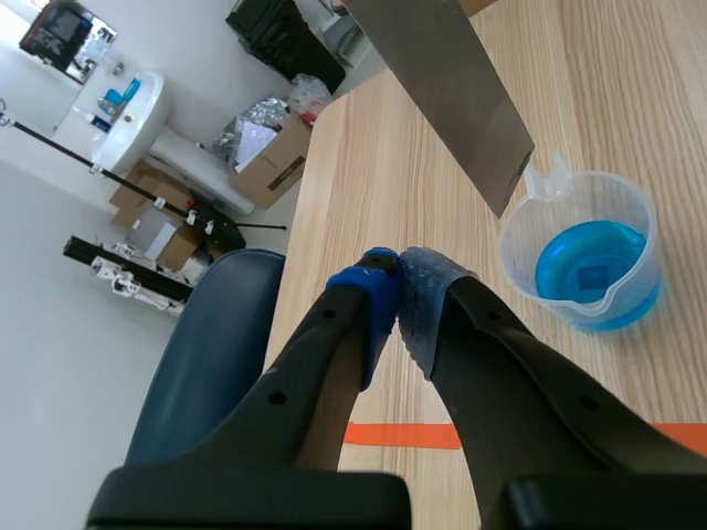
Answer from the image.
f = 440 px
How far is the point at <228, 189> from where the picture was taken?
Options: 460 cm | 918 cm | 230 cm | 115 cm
230 cm
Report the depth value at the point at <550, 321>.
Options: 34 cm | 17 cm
34 cm
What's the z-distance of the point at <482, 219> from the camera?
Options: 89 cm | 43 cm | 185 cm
43 cm
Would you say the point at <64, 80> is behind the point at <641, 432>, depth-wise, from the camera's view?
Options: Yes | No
Yes
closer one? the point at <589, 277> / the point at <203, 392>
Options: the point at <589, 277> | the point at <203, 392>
the point at <589, 277>
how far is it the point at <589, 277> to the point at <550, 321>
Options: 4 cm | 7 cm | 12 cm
4 cm
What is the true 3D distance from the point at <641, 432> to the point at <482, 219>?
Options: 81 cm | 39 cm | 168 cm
39 cm
